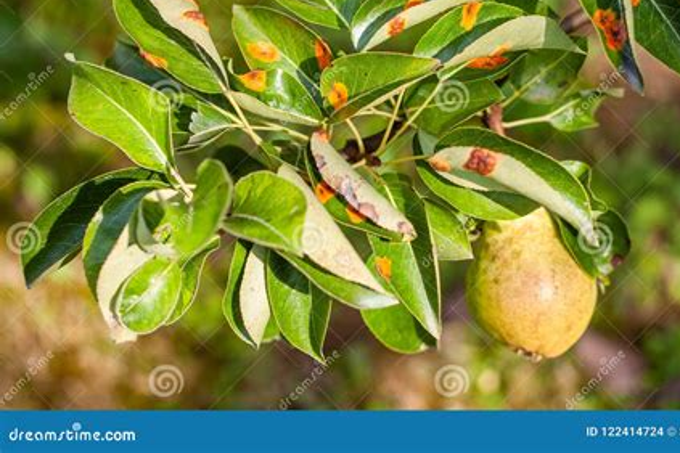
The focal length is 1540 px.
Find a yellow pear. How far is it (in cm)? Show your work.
Pixel: (529, 286)
Endpoints: (497, 222), (561, 352)
Size in the image = √((561 - 497)² + (352 - 222)²) = 145 px
Physical size ≈ 6.9 cm
Depth = focal length · physical size / size in the image = 1540 · 6.9 / 145 = 73.3 cm
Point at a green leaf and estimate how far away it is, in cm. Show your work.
Pixel: (513, 172)
Endpoints: (441, 142), (590, 208)
Size in the image = √((590 - 441)² + (208 - 142)²) = 163 px
Physical size ≈ 6.8 cm
Depth = focal length · physical size / size in the image = 1540 · 6.8 / 163 = 64.2 cm
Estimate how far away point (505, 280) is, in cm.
73.6
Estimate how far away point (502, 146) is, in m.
0.65
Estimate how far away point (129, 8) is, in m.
0.66
